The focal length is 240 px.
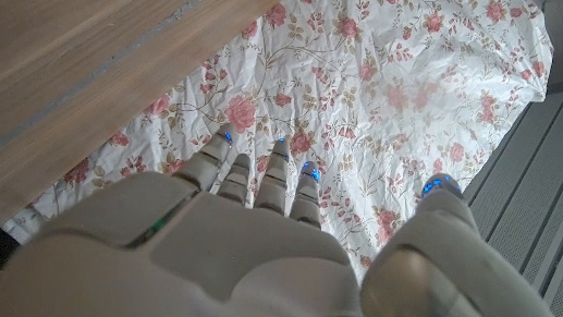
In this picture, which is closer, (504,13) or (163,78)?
(163,78)

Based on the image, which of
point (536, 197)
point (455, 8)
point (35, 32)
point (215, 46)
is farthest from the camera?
point (536, 197)

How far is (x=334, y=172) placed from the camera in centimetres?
68.6

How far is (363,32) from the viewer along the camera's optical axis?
2.270 ft

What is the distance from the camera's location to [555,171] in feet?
4.706

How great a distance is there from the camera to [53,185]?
52.3 centimetres

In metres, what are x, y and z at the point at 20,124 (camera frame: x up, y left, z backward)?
(0.035, 0.291, -0.283)

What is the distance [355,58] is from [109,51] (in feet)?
1.961

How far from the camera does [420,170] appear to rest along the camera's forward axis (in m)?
0.747

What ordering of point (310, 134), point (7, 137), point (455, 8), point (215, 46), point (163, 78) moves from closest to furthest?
point (7, 137), point (163, 78), point (215, 46), point (310, 134), point (455, 8)

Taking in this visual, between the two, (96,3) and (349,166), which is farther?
(349,166)

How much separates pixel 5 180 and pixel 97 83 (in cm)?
18.9

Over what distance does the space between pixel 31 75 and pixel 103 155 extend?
0.339 meters

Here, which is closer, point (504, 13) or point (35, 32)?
point (35, 32)

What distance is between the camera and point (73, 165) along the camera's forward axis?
1.623ft

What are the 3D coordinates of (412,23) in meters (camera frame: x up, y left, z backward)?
(0.385, -0.404, -0.728)

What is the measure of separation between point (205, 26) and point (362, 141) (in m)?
0.499

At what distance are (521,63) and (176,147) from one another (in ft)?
3.841

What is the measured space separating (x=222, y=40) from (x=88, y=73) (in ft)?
1.054

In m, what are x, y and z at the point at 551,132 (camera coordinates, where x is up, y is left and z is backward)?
(0.161, -1.800, -1.551)

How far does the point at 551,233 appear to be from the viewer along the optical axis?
51.10 inches

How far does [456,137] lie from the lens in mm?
795

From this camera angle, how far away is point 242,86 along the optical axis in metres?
0.621
